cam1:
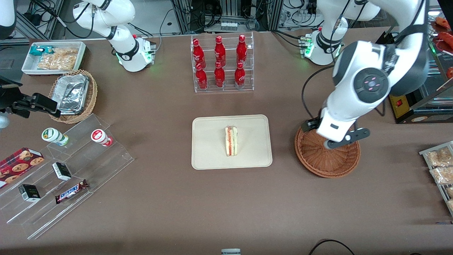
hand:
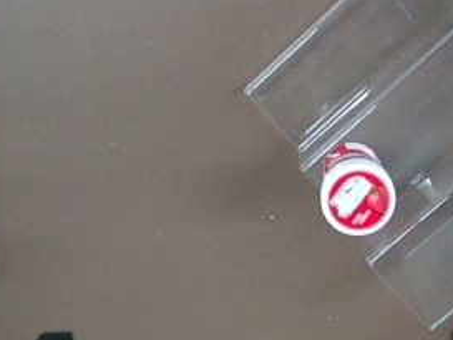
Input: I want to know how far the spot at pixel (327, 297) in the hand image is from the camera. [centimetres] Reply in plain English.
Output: Close to 65.0 cm.
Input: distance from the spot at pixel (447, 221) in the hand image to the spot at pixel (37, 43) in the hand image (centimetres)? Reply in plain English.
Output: About 40.5 cm.
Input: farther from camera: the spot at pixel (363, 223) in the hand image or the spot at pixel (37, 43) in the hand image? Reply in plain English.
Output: That's the spot at pixel (37, 43) in the hand image.
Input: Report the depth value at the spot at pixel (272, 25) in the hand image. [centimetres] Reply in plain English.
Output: It's roughly 59.2 cm from the lens.
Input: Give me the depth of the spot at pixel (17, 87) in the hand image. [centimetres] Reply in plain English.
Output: Its depth is about 63.9 cm.
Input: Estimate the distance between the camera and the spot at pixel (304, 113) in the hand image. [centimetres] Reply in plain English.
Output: Approximately 60.9 cm.
